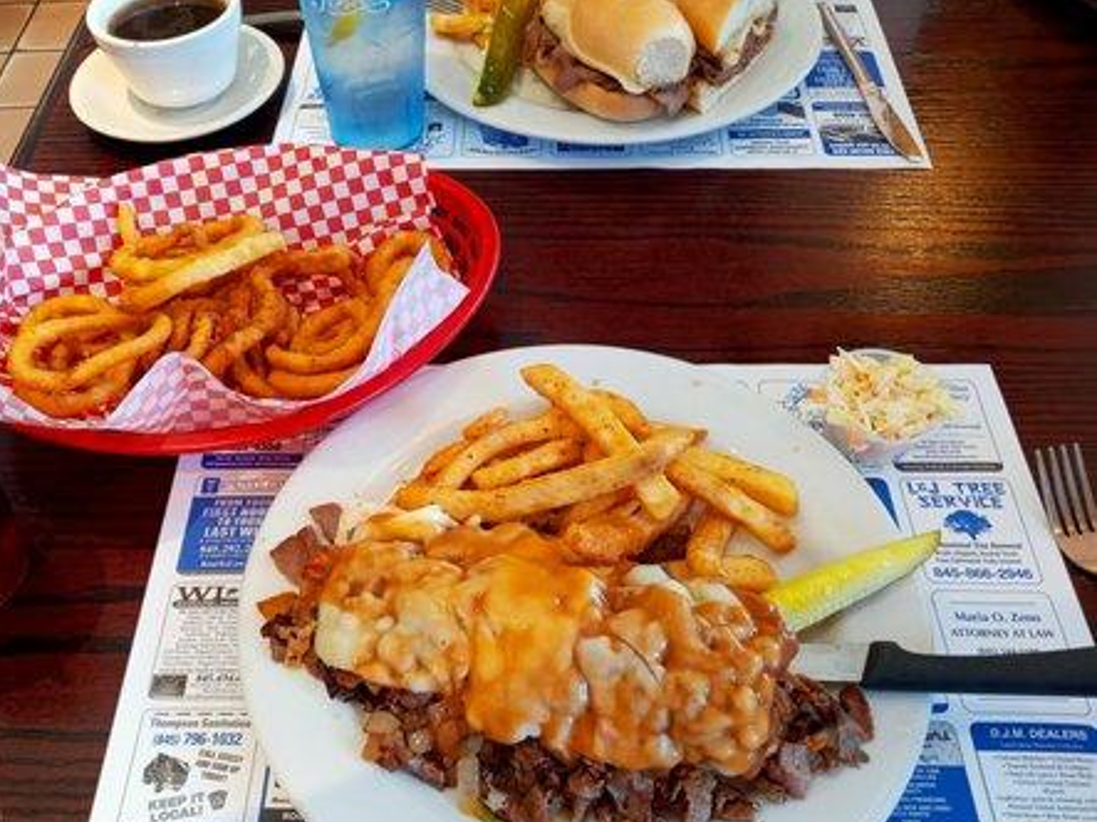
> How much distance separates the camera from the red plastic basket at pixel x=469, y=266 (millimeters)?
Around 723 mm
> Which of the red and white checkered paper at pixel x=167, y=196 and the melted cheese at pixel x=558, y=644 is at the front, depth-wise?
The melted cheese
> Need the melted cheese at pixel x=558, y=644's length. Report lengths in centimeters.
Around 15.5 cm
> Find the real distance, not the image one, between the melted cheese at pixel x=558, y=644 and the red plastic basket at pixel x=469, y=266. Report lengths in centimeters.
Around 26.1 cm
